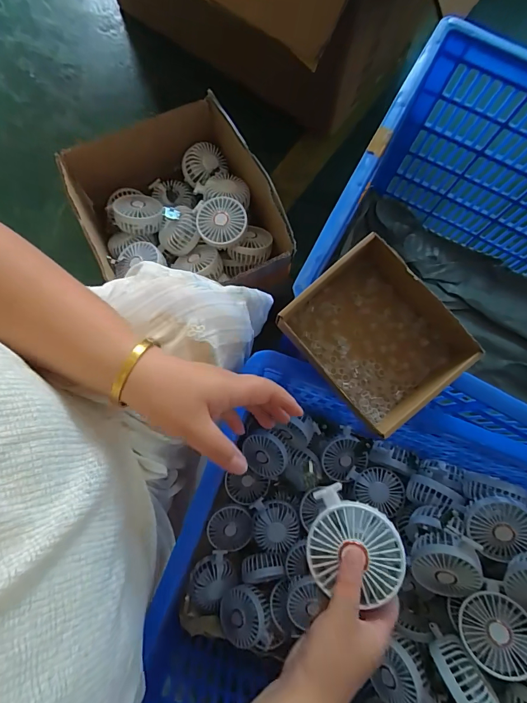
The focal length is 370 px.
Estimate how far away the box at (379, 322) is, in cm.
39.5
